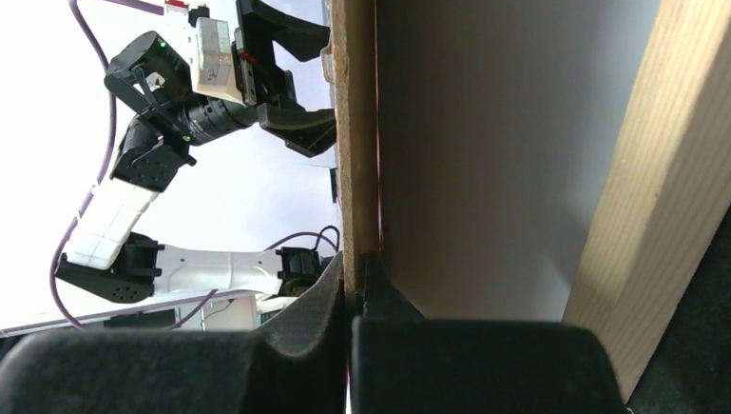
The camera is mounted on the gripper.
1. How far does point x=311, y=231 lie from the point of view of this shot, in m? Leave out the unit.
1.087
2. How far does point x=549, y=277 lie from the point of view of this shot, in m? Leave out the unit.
0.153
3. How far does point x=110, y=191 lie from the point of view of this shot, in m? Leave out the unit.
0.499
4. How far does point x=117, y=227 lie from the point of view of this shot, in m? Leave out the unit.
0.536
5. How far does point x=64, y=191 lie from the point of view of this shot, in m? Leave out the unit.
0.885
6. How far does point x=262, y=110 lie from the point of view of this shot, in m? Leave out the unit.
0.372
